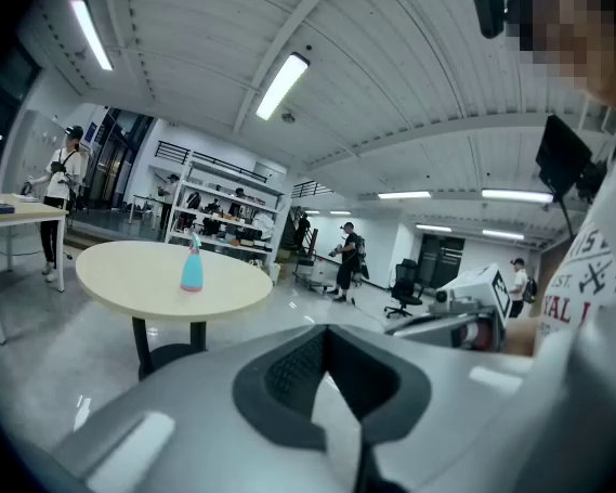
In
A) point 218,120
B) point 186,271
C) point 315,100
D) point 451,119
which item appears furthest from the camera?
point 218,120

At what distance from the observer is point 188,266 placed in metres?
0.526

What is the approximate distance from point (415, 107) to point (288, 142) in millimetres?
2456

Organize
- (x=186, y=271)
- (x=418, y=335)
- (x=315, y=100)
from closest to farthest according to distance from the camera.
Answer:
1. (x=418, y=335)
2. (x=186, y=271)
3. (x=315, y=100)

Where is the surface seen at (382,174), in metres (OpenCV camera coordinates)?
(1.674, -1.629, 3.290)

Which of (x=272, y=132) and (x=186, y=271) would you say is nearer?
(x=186, y=271)

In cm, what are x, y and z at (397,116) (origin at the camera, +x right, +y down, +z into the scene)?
(114.8, -171.6, 160.8)

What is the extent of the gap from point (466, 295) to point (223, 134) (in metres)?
4.098

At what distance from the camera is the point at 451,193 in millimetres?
2729

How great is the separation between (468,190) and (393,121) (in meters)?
2.359

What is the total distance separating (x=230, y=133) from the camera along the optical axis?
288.4 centimetres

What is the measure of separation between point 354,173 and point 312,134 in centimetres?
150.0

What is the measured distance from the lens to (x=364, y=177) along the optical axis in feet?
12.016

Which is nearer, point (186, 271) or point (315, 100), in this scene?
point (186, 271)

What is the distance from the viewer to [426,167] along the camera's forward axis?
2.421 meters

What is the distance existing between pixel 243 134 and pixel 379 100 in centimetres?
282.2

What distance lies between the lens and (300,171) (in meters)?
3.820

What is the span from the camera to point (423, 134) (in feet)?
5.135

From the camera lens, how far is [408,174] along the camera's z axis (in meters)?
2.904

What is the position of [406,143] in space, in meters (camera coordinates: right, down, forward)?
(1.368, -1.464, 1.835)

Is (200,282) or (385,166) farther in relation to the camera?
(385,166)

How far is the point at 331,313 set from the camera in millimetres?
2583

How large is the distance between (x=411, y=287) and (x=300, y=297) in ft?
7.287
